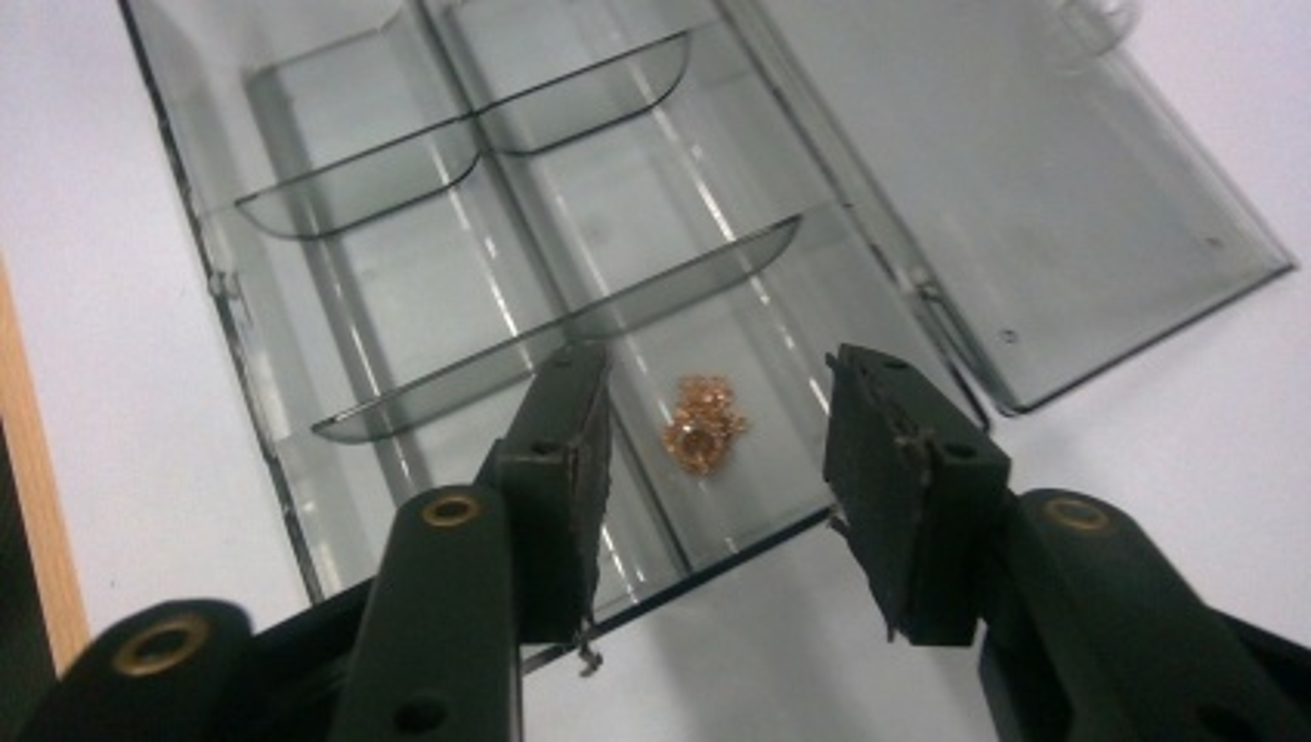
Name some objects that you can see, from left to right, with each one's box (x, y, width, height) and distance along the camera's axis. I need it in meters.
clear plastic organizer box: [124, 0, 903, 618]; 0.178 m
gold jewelry: [662, 374, 86, 102]; 0.166 m

